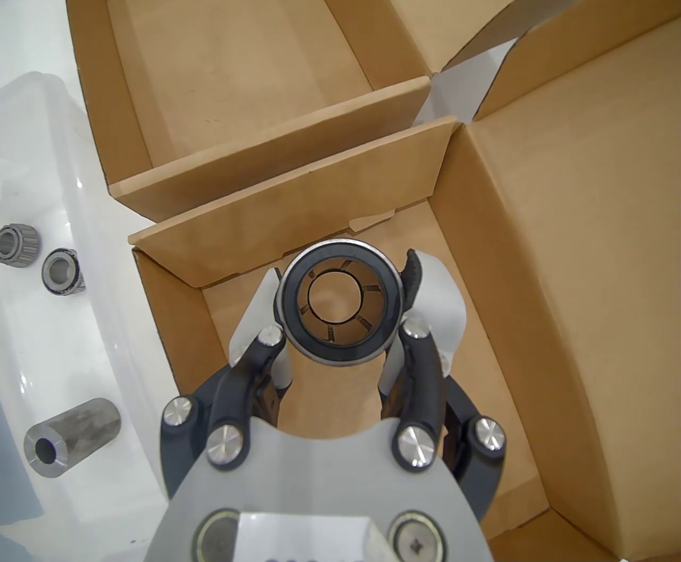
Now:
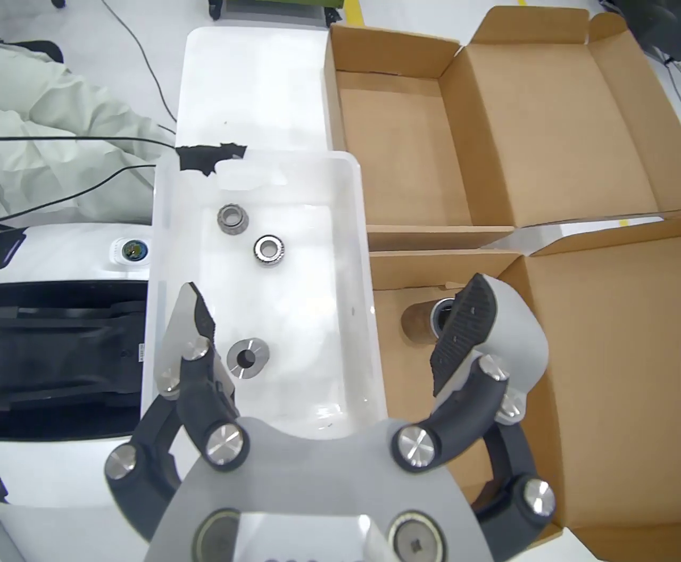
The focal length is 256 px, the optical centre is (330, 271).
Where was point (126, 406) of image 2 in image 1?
hidden
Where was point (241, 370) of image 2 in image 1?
[46, 467]
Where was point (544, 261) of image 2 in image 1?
[500, 120]
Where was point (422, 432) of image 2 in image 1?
on the gripper
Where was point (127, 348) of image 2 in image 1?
hidden
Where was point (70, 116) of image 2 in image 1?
out of view
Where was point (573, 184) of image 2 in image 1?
out of view
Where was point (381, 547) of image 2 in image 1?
on the gripper
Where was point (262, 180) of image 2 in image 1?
out of view
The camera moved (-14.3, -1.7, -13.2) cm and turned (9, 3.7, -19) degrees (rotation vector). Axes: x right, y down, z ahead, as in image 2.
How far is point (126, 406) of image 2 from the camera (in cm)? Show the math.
Match in image 1: hidden, so can't triangulate
Depth by eye ≈ 55.8 cm
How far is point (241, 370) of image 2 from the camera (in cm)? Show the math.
Match in image 1: (46, 467)
Lens distortion: too large to triangulate
Depth by eye ≈ 24.8 cm
